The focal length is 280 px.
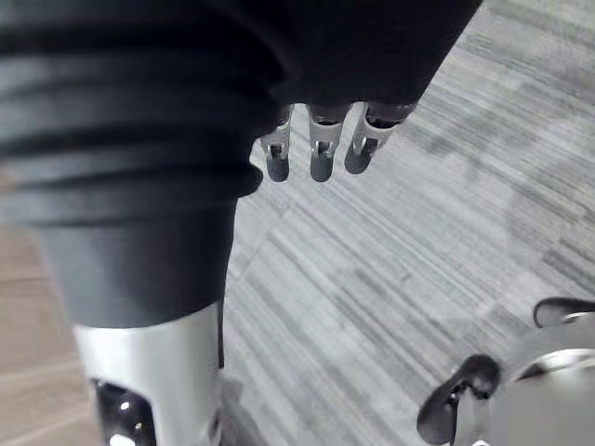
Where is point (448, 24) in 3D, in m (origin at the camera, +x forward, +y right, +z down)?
(0.070, 0.040, -0.053)

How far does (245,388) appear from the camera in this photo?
68.8 centimetres

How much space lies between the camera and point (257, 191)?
737mm

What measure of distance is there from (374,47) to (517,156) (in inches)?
22.89

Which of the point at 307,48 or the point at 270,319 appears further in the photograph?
the point at 270,319

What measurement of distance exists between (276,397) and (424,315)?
38.3 cm

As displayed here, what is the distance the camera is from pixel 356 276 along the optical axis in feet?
1.969

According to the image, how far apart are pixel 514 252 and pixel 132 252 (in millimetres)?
605

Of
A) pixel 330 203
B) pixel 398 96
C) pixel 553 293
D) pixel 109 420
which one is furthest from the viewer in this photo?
pixel 330 203

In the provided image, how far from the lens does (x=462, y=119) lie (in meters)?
0.541

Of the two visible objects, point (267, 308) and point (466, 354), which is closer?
point (466, 354)

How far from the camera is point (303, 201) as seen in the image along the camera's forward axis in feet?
2.209

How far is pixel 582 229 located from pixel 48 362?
1056 mm

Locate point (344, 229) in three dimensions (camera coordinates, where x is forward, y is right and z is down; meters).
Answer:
(0.622, 0.119, -0.009)

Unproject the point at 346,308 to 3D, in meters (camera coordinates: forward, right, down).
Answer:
(0.604, 0.119, 0.160)

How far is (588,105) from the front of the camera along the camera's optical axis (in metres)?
0.458

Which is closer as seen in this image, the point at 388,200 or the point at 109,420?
the point at 109,420

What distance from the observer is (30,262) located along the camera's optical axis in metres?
0.782

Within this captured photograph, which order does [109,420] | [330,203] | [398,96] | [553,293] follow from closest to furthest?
[109,420], [398,96], [553,293], [330,203]

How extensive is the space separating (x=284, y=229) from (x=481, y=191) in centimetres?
41.2

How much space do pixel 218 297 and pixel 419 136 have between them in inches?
24.29

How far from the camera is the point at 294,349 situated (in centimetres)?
64.5

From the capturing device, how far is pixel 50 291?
747 millimetres
